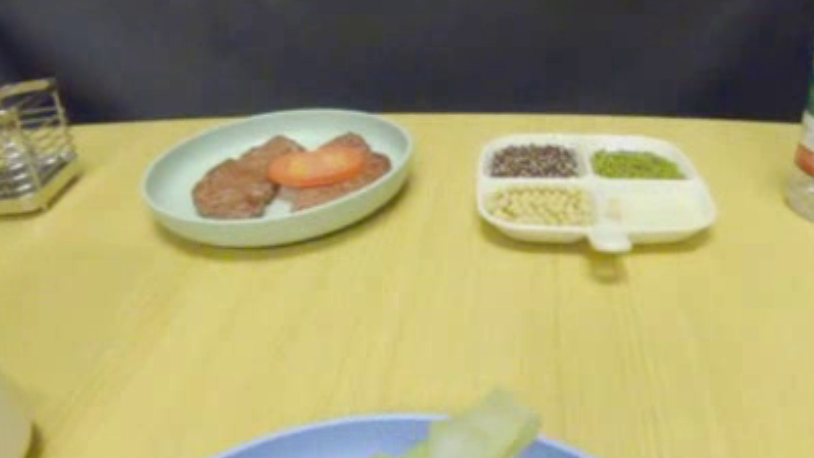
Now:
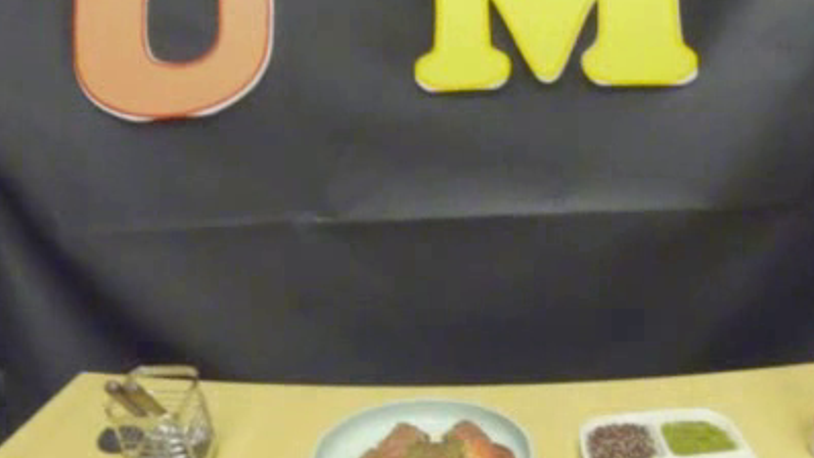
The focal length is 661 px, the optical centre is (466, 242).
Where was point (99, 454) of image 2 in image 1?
out of view
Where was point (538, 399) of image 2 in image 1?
[452, 121]
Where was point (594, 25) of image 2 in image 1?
out of view
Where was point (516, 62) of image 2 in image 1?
out of view
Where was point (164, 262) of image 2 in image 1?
[82, 17]
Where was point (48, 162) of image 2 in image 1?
out of view
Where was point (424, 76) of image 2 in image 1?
out of view
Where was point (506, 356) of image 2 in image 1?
[440, 104]
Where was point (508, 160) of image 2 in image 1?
out of view
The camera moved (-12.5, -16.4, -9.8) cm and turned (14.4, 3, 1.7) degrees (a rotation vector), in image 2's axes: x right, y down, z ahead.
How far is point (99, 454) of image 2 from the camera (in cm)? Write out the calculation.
Match in image 1: out of view, so can't triangulate
Depth by eye ≈ 56.5 cm
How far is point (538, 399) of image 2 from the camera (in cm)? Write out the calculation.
Match in image 1: (452, 121)
Lens distortion: too large to triangulate
Depth by eye ≈ 71.2 cm
